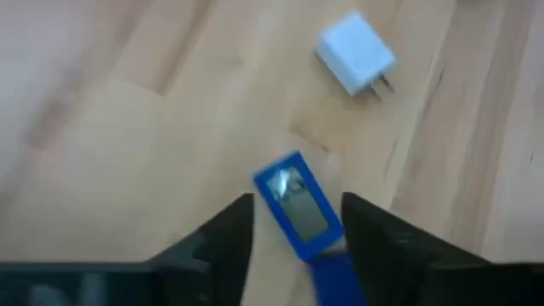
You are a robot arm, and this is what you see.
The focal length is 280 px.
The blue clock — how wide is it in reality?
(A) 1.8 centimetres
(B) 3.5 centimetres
(B) 3.5 centimetres
